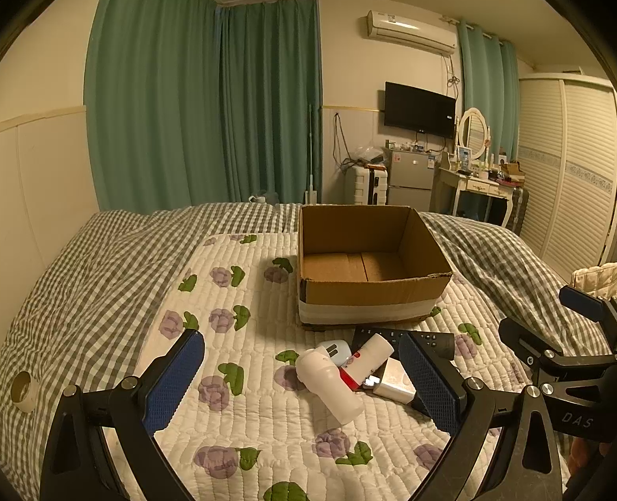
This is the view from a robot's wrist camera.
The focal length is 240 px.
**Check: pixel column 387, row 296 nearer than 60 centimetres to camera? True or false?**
True.

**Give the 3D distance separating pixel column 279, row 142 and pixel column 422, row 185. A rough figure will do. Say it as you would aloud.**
One hundred thirty-two centimetres.

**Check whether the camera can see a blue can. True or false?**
False.

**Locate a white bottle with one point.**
column 331, row 382

